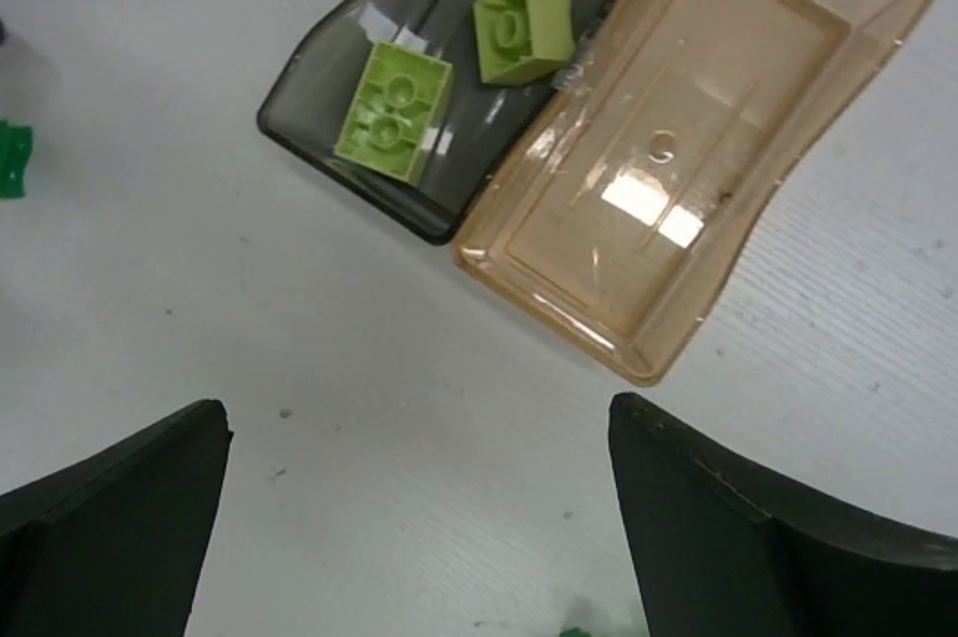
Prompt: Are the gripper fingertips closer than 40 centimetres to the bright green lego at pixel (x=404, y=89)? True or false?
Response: True.

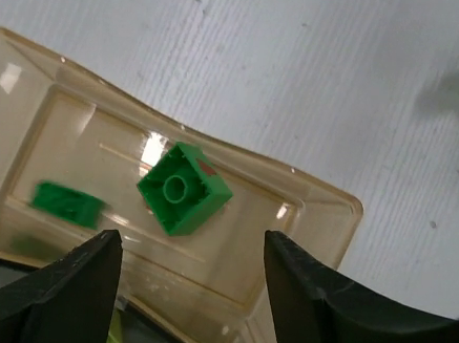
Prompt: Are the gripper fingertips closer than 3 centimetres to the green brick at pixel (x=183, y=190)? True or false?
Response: False.

